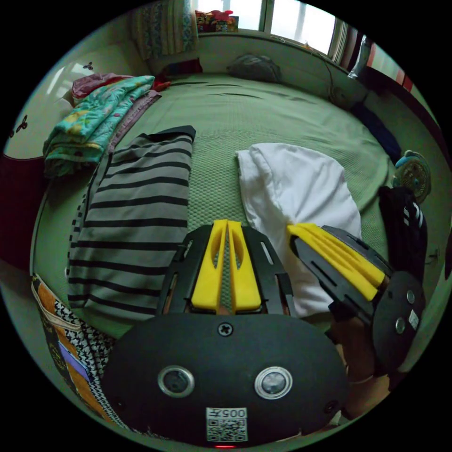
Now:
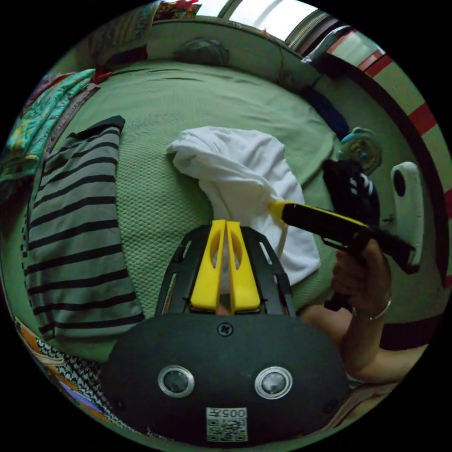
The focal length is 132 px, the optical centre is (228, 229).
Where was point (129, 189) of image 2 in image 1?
[201, 195]
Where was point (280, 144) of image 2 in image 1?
[340, 167]
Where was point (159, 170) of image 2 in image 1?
[230, 182]
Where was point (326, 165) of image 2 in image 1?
[382, 191]
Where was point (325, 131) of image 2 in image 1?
[380, 154]
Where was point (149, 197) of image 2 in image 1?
[219, 205]
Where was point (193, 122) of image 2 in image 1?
[260, 140]
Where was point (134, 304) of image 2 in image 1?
hidden
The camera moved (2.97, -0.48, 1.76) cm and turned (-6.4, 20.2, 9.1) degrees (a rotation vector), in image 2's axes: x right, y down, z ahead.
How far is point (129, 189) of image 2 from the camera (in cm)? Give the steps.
Same point in image 1: (201, 195)
Lens distortion: too large to triangulate
Estimated depth ≈ 19.1 cm
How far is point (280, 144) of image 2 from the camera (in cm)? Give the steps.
Same point in image 1: (340, 167)
Lens distortion: too large to triangulate
Estimated depth ≈ 30.4 cm
